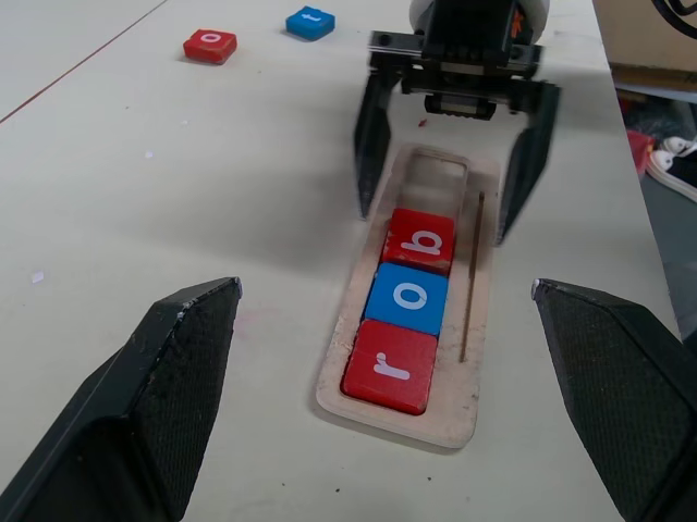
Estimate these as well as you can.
Checking: how far is the spot at pixel x=265, y=330 from the wooden tray located at x=471, y=326? Use inches. Tell me briefly. Not visible? Then just say 'n/a'. About 3.4 inches, straight-line.
